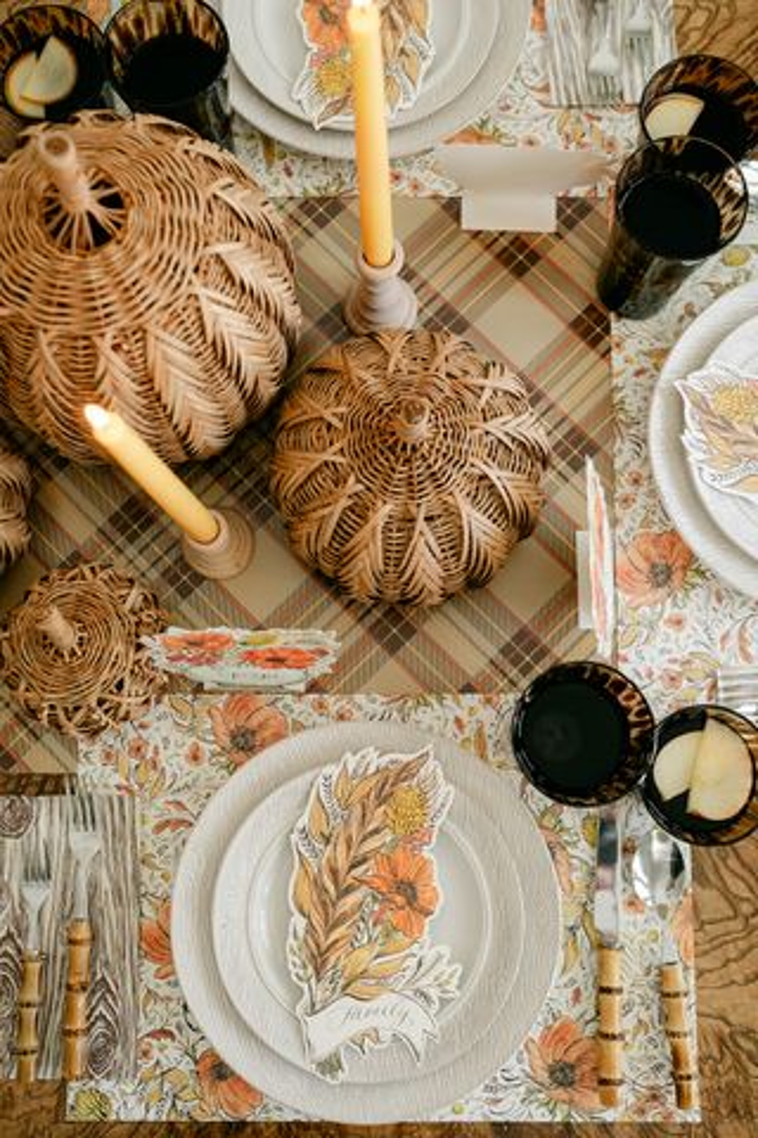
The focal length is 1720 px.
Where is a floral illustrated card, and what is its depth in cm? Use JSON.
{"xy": [368, 909], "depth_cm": 122.8}
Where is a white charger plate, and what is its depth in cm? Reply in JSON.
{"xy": [219, 999], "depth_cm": 122.8}
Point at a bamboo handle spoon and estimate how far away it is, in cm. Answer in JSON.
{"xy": [673, 982], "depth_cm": 124.1}
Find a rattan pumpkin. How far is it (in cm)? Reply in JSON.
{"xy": [408, 465], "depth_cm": 111.4}
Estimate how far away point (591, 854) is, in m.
1.260
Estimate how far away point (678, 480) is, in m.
1.295
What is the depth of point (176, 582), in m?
1.318
